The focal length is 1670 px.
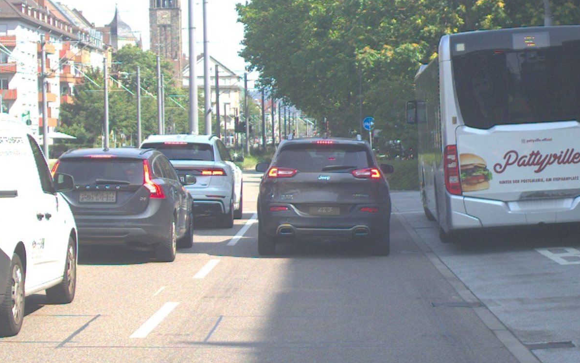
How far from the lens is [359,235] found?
22.6m

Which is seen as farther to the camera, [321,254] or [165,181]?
[321,254]

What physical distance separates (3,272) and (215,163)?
53.4ft

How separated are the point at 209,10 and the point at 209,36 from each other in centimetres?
94

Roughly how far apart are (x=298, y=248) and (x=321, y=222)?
0.47 m

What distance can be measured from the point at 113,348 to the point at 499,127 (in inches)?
424

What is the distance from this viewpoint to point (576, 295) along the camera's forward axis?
54.4 feet

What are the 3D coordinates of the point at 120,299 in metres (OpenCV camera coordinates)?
(-1.67, 1.16, 16.41)

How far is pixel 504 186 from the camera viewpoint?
73.7 feet

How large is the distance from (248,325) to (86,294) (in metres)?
2.61

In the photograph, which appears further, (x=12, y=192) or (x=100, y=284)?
(x=100, y=284)

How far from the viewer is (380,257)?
2269 centimetres

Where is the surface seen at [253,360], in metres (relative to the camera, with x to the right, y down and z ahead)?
(-0.27, 1.27, 11.94)

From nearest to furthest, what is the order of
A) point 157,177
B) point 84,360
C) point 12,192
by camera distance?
point 84,360 < point 12,192 < point 157,177

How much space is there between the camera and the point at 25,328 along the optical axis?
13.1 metres

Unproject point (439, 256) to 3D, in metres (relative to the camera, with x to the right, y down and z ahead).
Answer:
(2.05, 1.01, 22.76)

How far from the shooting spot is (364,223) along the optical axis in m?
22.2

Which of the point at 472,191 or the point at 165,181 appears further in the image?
the point at 472,191

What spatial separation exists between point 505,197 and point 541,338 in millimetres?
9285

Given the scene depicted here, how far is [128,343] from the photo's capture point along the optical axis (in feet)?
42.3

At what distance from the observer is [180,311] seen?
15399mm

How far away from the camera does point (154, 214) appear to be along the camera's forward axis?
21.0m

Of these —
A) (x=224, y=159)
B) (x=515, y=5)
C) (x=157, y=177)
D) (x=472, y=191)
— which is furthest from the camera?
(x=515, y=5)
